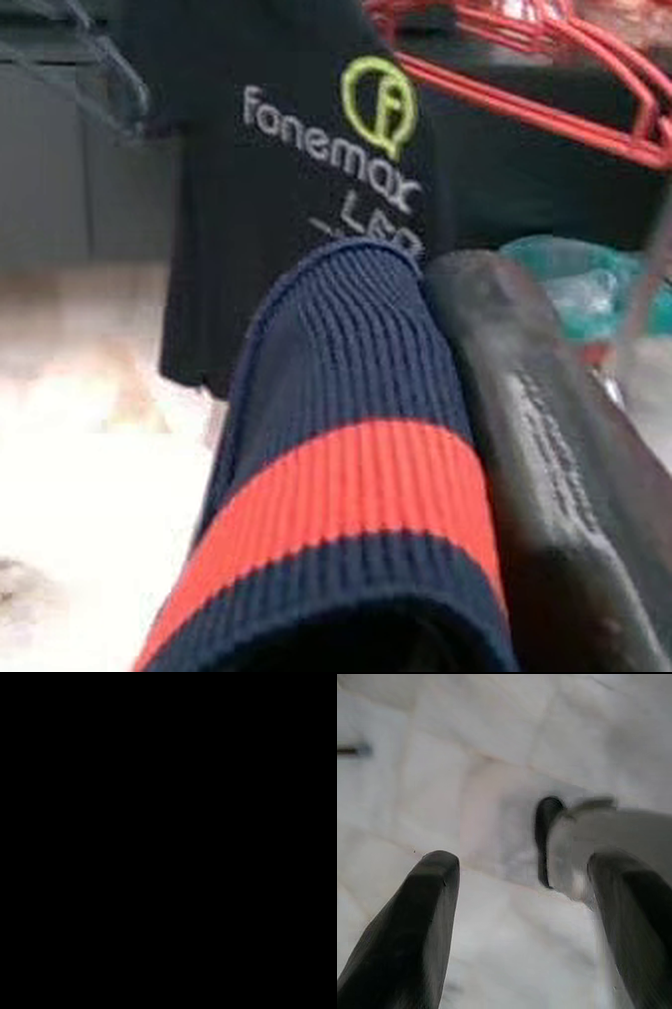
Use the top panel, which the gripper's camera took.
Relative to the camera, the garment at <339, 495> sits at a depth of three inches.
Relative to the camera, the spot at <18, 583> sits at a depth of forty inches.
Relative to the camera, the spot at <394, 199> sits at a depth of twenty-seven inches.
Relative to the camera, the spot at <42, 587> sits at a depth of forty-one inches.
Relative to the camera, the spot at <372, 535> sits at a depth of three inches.
